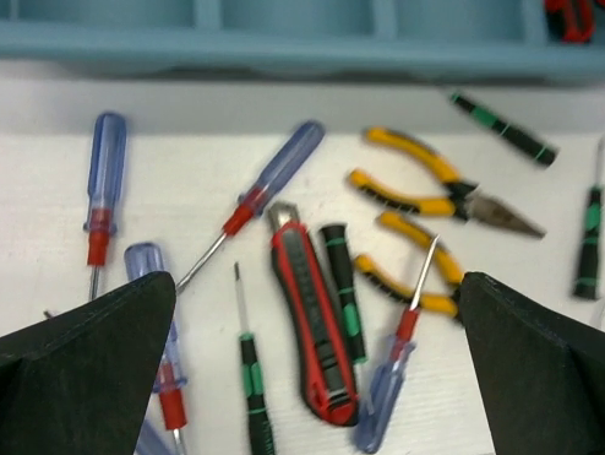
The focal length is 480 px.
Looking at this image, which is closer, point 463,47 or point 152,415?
point 463,47

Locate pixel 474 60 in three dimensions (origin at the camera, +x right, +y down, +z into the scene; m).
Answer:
(0.107, -0.104, 0.291)

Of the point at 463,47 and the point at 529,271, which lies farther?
the point at 529,271

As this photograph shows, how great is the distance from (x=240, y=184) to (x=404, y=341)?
0.526 feet

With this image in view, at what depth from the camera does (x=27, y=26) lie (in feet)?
0.824

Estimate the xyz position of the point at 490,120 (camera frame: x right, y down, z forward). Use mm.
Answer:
(152, -86, 377)

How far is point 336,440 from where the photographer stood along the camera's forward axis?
32.9cm

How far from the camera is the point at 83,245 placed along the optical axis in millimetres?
325

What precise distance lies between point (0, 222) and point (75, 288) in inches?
2.51

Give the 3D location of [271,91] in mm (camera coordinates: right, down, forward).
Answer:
(-23, -102, 361)

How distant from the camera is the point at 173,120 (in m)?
0.347

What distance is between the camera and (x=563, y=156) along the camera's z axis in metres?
0.392

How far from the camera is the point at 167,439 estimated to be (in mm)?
313

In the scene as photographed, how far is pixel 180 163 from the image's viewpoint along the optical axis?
1.125 feet

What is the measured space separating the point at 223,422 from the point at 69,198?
181 mm

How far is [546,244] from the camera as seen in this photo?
37.7 cm

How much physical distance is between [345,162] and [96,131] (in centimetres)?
17.4

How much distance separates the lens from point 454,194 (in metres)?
0.362

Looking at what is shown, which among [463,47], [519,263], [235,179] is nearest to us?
[463,47]

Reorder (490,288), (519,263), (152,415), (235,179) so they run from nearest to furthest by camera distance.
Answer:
(490,288) < (152,415) < (235,179) < (519,263)

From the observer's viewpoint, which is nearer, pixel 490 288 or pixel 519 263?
pixel 490 288

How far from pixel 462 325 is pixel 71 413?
30.9 cm

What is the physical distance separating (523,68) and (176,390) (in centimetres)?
30.3
